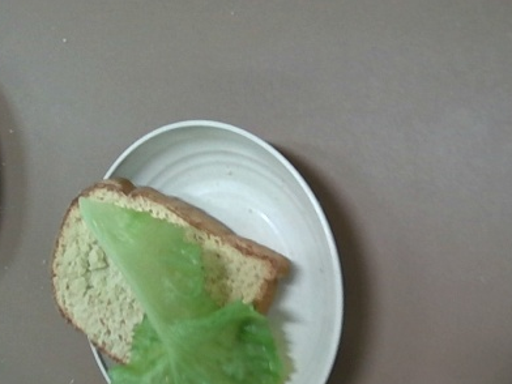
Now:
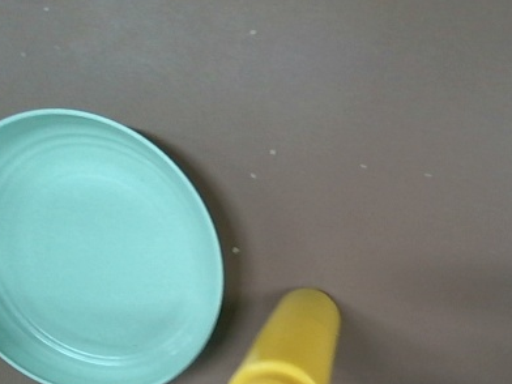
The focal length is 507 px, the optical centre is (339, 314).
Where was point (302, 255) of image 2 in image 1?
out of view
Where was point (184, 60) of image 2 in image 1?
out of view
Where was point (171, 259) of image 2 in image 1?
out of view
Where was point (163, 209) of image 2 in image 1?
out of view
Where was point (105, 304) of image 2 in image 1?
out of view
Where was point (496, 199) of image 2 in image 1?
out of view
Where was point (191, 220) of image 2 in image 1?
out of view
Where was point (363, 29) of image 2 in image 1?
out of view
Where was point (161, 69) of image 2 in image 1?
out of view
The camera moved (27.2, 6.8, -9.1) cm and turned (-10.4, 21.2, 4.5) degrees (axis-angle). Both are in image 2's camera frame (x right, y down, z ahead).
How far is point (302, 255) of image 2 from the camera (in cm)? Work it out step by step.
Match in image 1: out of view, so can't triangulate
Depth ≈ 35.4 cm
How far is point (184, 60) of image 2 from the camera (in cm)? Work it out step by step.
Match in image 1: out of view, so can't triangulate
Depth ≈ 32.0 cm
